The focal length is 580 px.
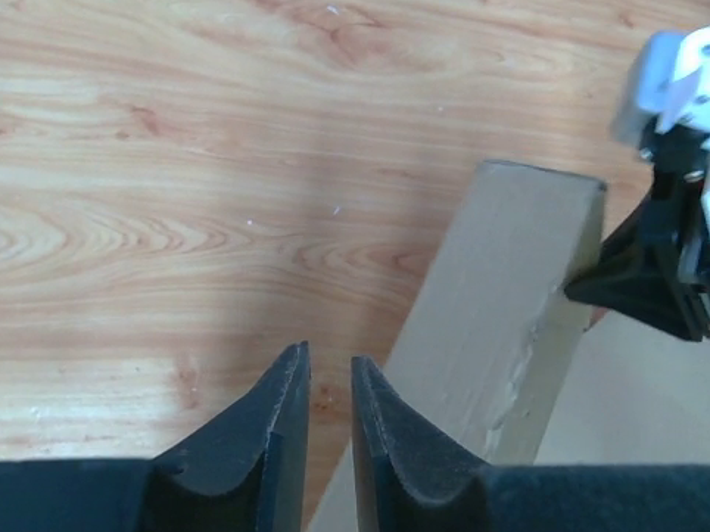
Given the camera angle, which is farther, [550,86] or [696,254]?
[550,86]

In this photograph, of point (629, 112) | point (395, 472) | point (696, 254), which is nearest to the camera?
point (395, 472)

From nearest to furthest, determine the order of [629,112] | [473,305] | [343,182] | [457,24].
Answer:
[629,112] < [473,305] < [343,182] < [457,24]

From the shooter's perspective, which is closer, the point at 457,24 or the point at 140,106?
the point at 140,106

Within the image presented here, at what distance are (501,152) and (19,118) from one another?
35.5cm

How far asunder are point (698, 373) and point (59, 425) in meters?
0.488

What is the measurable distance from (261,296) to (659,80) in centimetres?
26.4

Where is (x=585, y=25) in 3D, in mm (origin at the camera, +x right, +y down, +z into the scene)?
(207, -216, 532)

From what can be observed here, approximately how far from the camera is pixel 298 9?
0.444 meters

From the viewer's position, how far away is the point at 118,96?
1.273 feet

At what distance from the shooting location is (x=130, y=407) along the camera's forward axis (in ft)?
1.158

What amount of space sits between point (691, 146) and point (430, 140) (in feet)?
0.822

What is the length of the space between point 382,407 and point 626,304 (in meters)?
0.268

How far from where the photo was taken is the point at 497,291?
29.4 centimetres

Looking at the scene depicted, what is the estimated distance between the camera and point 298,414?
0.352ft

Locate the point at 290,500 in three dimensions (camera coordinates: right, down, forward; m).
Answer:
(-0.011, 0.040, 0.095)

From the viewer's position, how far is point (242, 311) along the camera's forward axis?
387mm

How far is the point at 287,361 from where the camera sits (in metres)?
0.129

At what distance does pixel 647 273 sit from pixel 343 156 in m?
0.225

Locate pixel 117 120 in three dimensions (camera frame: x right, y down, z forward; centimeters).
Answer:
(-16.1, -9.9, 38.5)

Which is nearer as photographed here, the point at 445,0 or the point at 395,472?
the point at 395,472

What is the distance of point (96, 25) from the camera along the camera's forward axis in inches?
15.45

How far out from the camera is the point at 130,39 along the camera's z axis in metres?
0.398
